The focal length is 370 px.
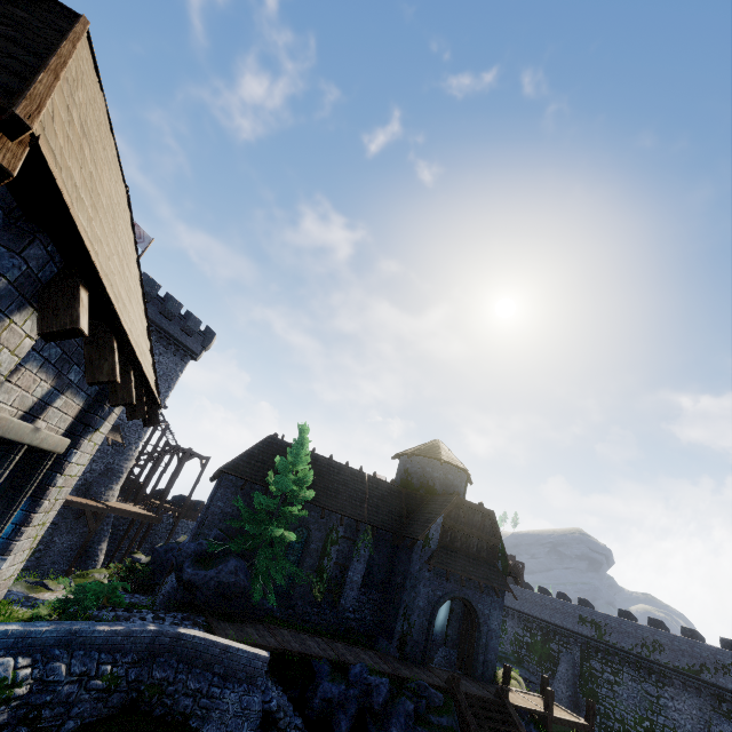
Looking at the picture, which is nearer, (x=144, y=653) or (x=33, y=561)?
(x=144, y=653)

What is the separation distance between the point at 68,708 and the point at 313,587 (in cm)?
1363

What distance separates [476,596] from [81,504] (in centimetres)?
2697

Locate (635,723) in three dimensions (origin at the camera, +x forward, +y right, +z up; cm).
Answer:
(3194, 2350, -3119)

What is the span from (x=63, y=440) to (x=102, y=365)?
1815mm

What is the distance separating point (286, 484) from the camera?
18688 millimetres

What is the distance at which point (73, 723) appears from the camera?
29.1 ft

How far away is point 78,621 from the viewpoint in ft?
32.0

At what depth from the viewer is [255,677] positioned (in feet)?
37.9

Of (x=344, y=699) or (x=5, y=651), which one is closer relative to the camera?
(x=5, y=651)

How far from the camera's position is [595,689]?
35625 millimetres

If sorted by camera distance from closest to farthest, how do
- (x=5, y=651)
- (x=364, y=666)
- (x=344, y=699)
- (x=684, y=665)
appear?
(x=5, y=651) < (x=344, y=699) < (x=364, y=666) < (x=684, y=665)

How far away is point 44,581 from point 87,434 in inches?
828

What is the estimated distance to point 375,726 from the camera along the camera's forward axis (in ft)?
45.9

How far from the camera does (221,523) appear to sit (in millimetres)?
20375

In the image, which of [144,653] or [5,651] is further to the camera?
[144,653]

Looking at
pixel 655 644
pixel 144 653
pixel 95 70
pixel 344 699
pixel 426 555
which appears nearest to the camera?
pixel 95 70

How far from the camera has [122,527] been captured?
110ft

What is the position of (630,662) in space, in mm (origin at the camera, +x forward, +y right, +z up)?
(34031, 24619, -27597)

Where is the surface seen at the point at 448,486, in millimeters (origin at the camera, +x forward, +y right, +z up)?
(27000, 6117, -8902)

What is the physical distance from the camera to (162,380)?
33.2m

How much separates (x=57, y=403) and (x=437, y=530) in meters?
21.4

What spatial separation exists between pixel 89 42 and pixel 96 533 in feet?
112
